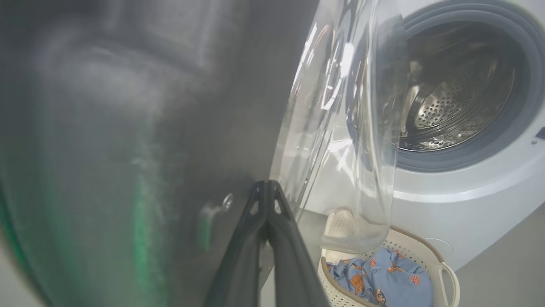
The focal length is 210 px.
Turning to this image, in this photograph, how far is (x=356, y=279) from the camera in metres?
0.482

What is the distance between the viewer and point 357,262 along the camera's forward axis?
52.1cm

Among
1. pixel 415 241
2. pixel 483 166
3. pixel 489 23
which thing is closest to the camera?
pixel 489 23

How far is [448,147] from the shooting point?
1.523 ft

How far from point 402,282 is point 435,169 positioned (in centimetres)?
26.3

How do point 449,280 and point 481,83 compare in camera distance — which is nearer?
point 449,280

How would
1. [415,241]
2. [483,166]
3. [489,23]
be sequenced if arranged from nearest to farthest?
1. [489,23]
2. [483,166]
3. [415,241]

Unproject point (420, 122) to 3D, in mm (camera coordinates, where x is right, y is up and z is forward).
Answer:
(507, 89, 701)

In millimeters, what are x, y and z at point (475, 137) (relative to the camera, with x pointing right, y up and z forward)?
(435, 23, 428)

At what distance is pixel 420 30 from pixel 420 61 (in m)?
0.332

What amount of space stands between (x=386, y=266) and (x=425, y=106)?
51.0 centimetres

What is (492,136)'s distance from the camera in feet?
1.304

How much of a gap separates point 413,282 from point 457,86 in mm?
565

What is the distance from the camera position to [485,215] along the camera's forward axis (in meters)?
0.456

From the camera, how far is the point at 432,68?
1.998ft

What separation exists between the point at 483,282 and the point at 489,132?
49.5 cm

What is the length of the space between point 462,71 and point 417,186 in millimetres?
384

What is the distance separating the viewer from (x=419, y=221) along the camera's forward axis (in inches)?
20.79

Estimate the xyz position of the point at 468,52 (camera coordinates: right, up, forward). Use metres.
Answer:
(0.550, 0.269, 0.554)

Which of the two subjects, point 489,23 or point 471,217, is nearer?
point 489,23

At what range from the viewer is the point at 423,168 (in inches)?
18.74

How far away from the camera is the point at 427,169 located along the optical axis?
1.559ft
